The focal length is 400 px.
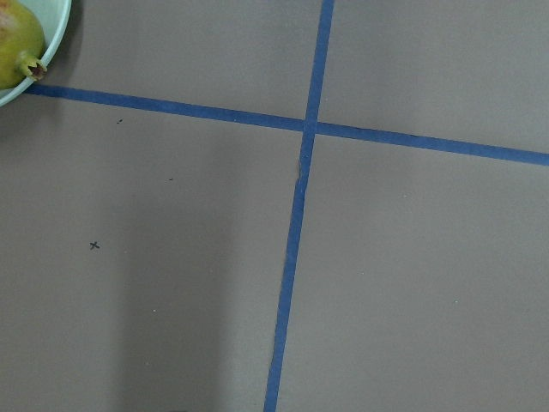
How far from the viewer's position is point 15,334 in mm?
334

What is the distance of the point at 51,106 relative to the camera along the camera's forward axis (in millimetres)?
332

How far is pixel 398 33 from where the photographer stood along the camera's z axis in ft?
1.09

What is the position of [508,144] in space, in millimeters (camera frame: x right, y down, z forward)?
(195, -50, 333)

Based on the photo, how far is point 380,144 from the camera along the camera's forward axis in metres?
0.33

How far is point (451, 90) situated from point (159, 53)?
246 mm

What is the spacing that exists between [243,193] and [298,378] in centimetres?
16.3

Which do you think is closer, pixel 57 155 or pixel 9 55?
pixel 9 55

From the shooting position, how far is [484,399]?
13.17 inches

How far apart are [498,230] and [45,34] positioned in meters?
0.41

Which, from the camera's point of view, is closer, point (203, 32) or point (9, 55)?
point (9, 55)

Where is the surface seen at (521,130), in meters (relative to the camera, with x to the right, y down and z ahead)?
(0.207, -0.063, 0.333)

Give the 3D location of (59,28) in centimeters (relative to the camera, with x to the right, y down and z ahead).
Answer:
(-16.4, -13.4, 30.1)

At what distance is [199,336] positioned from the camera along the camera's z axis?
13.16 inches

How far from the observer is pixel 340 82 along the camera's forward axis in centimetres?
33.3

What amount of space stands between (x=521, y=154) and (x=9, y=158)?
1.412 ft

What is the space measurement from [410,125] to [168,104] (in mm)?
204

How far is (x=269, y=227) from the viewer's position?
0.33 metres

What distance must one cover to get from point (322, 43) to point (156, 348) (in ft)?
0.96

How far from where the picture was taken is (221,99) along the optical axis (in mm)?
333
